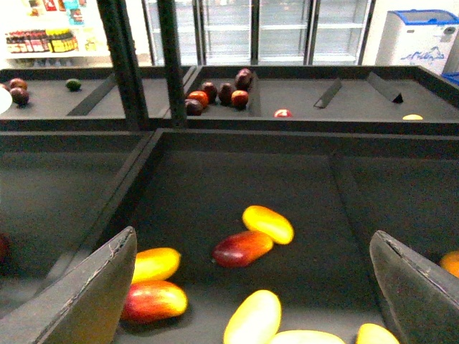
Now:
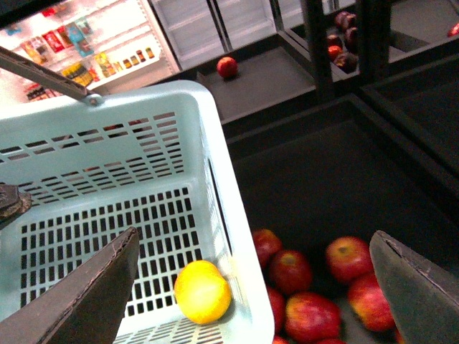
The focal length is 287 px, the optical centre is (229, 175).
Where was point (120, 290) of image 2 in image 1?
on the gripper
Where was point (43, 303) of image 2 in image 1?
on the gripper
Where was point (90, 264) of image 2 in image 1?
on the gripper
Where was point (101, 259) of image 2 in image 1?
on the gripper
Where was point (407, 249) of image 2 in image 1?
on the gripper
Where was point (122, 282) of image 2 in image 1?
on the gripper
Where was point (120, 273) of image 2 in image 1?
on the gripper
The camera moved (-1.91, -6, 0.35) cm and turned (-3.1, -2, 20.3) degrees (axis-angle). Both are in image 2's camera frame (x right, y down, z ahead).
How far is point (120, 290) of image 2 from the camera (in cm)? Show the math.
Match in image 1: it moves with the camera, so can't triangulate
Estimated depth: about 8.5 cm
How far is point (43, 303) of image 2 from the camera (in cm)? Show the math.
Match in image 1: it moves with the camera, so can't triangulate
Estimated depth: about 6.4 cm
